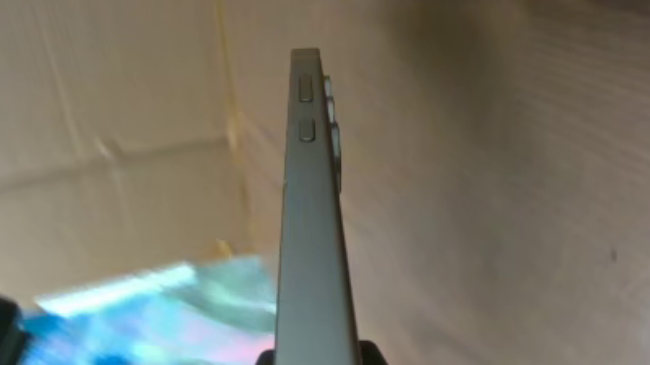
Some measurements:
Is it more than 14 inches from the camera to the spot at pixel (259, 34)?
Answer:
yes
Is it more than 21 inches from the camera to the spot at pixel (450, 198)?
Answer:
no
Is it more than 50 inches from the camera to the spot at pixel (200, 109)?
Answer:
no
Is it more than 4 inches from the camera to the spot at pixel (580, 42)?
Answer:
yes
Is it more than 3.3 inches from the camera to the spot at pixel (611, 313)?
Answer:
yes
Is it more than 21 inches from the camera to the spot at pixel (363, 192)?
Answer:
no
What distance separates the spot at pixel (580, 42) from the spot at pixel (611, 313)?
Answer:
Just about 3.7 inches.
